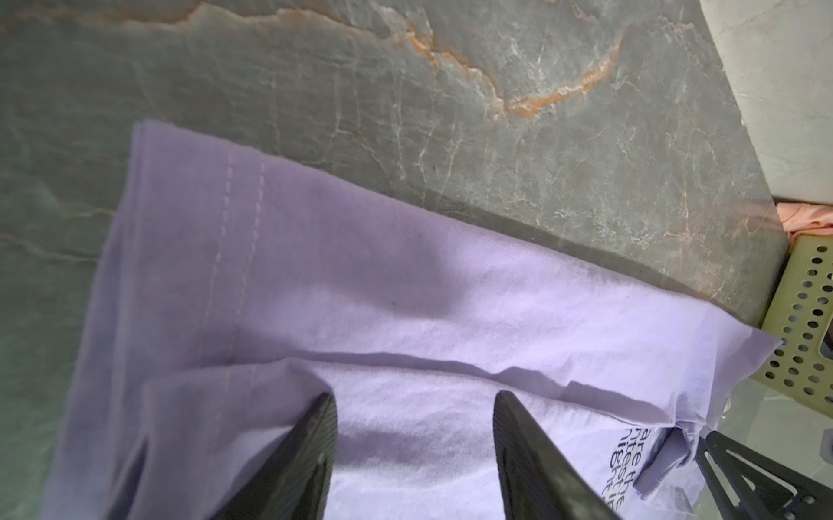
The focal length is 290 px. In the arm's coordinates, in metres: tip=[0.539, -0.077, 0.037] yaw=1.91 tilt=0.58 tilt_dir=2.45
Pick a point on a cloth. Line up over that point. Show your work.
Cloth: pixel (279, 286)
Going straight down, the gripper lands at: (395, 391)
Gap right in the image ≈ -0.035 m
Gap up in the image ≈ 0.043 m
Image right, in the arm's axes = (cos(yaw), sin(yaw)) = (cos(1.91), sin(1.91)) = (-0.333, 0.943)
Image up, in the arm's axes = (-sin(yaw), cos(yaw)) = (-0.943, -0.333)
Move = gap right · image right + gap up · image up = -0.035 · (-0.333, 0.943) + 0.043 · (-0.943, -0.333) = (-0.029, -0.047) m
New position = tip + move = (0.539, -0.077) + (-0.029, -0.047) = (0.510, -0.124) m
Length of the move = √((-0.029)² + (-0.047)²) = 0.055 m
Lined up to begin with (within 0.02 m)? 0.055 ≥ 0.02, so no
